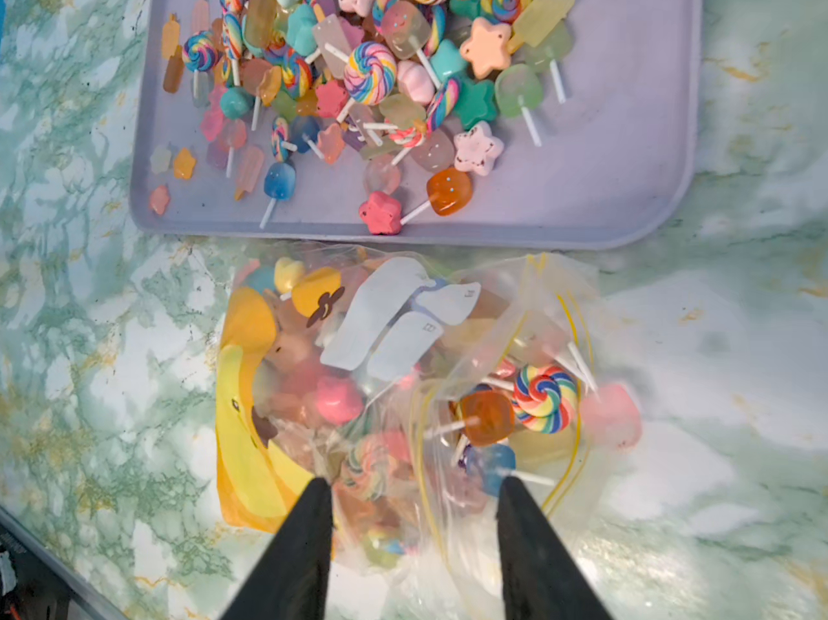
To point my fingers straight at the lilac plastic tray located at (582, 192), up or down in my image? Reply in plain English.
In the wrist camera frame, the gripper points at the lilac plastic tray by going up.
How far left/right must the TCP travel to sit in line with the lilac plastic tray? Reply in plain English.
Measured sideways from the fingers, the position of the lilac plastic tray is 0.077m to the right.
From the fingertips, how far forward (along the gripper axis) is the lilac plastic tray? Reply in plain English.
Projected onto the approach axis, the distance from the fingertips to the lilac plastic tray comes to 0.118m.
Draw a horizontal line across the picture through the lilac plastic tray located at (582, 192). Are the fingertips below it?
Yes.
